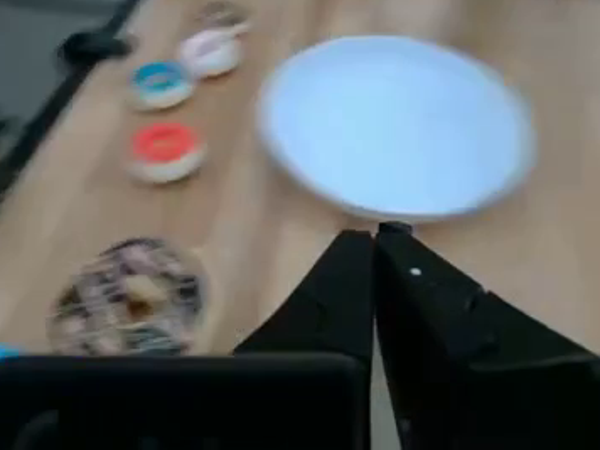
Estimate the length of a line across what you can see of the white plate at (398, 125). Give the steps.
Real size: about 19.3 cm
Opposite edges: (262, 128), (531, 128)
Size in pixels = 531 - 262 = 269 px
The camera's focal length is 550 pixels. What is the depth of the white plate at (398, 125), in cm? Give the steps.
Depth = focal length * real size / size in pixels = 550 * 19.3 / 269 = 39.5 cm
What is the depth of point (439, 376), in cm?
6.3
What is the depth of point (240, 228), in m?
0.347
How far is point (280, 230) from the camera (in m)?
0.347
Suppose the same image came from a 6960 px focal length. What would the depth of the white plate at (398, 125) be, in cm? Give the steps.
Depth = focal length * real size / size in pixels = 6960 * 19.3 / 269 = 499.4 cm
